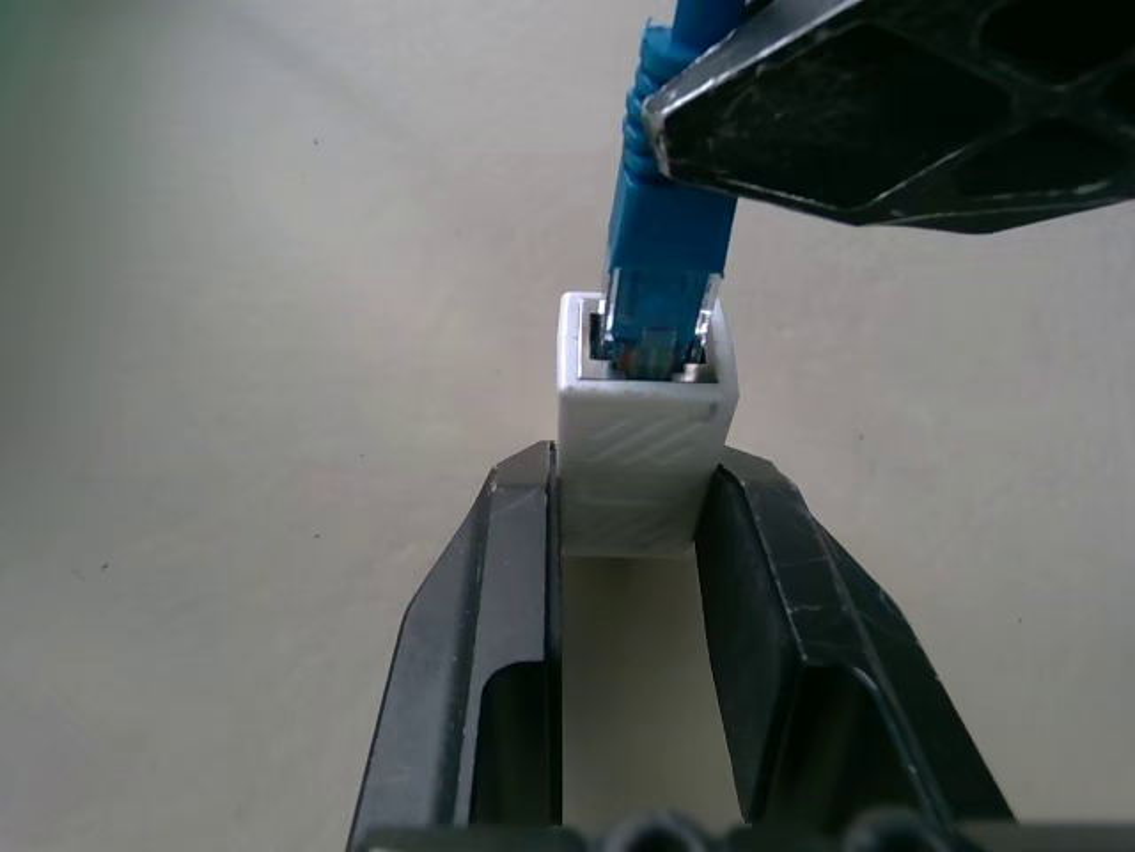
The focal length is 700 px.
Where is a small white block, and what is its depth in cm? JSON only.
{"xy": [641, 444], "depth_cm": 8.2}
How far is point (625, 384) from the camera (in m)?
0.079
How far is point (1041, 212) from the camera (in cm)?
6.0
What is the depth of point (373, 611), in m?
0.099
